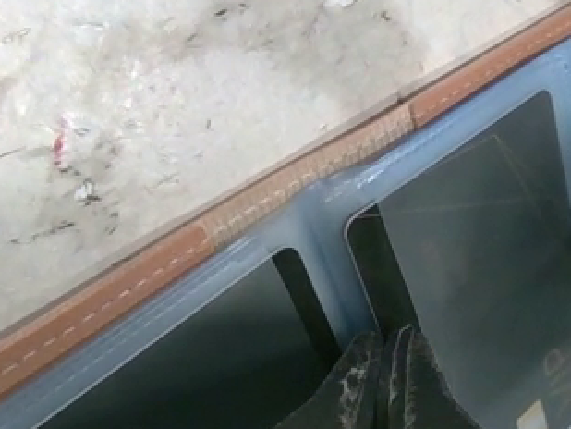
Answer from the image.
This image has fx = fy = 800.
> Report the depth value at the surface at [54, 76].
116 millimetres
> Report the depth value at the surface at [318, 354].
143 millimetres
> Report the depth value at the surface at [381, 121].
144 millimetres
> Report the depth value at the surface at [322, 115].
139 millimetres
